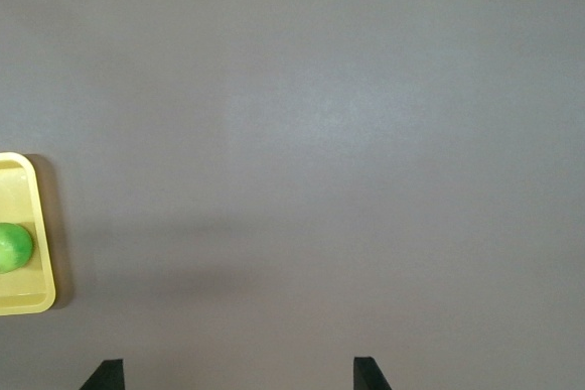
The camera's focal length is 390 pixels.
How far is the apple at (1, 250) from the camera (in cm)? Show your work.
Real size ≈ 7.8 cm
Opposite edges: (1, 223), (1, 273)
Size in the image = 273 - 223 = 50 px
Depth = focal length × real size / size in the image = 390 × 7.8 / 50 = 60.8 cm
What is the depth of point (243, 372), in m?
0.684
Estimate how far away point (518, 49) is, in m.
0.590
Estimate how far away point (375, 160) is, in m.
0.621
